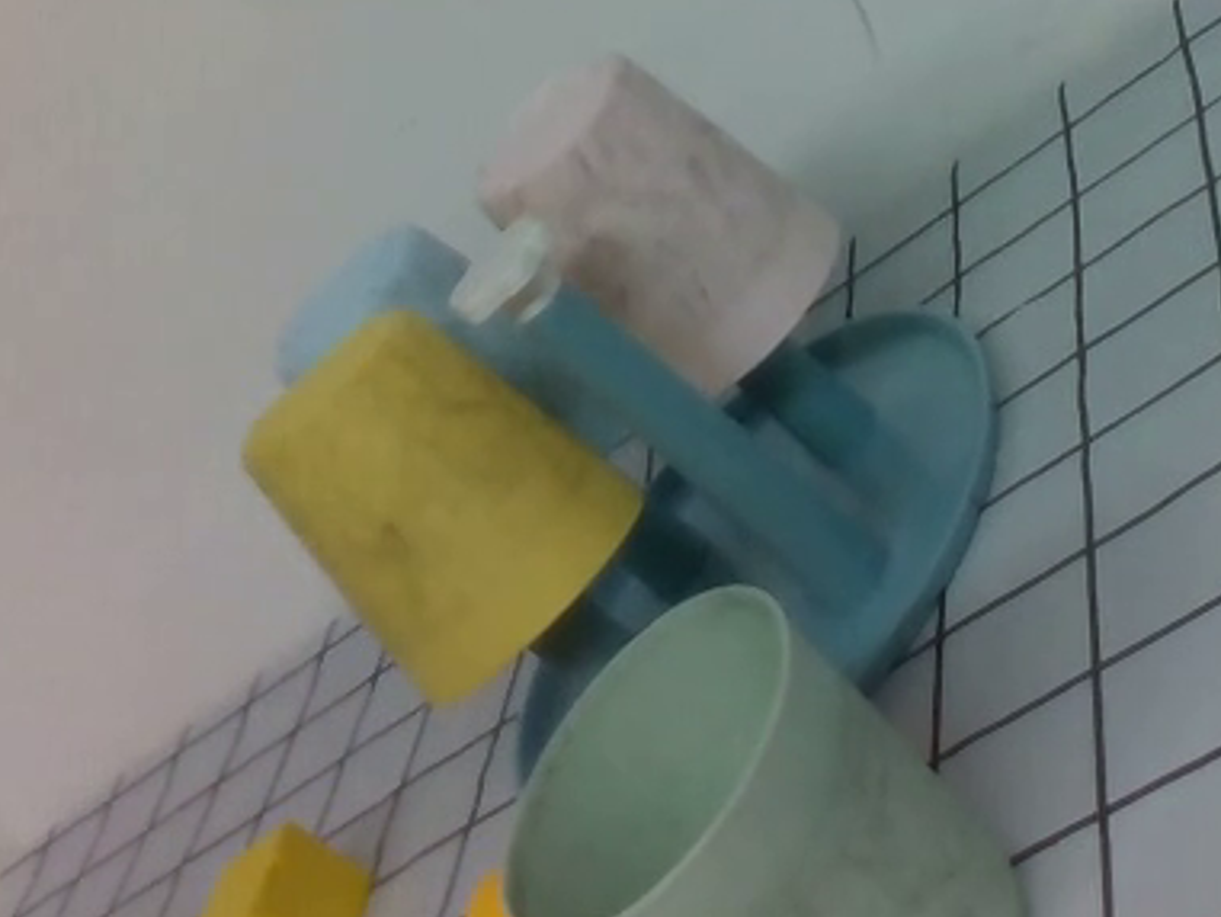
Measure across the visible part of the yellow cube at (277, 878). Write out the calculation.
Physical size ≈ 4.7 cm
Edges: (219, 878), (370, 878)
Size in pixels = 370 − 219 = 151 px
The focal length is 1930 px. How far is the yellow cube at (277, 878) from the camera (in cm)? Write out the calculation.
Depth = focal length × physical size / size in pixels = 1930 × 4.7 / 151 = 60.1 cm
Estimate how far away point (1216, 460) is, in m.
0.445
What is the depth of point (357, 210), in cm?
69.0
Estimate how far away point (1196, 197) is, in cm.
52.9
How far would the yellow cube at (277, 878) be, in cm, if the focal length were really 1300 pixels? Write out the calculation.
Depth = focal length × physical size / size in pixels = 1300 × 4.7 / 151 = 40.5 cm
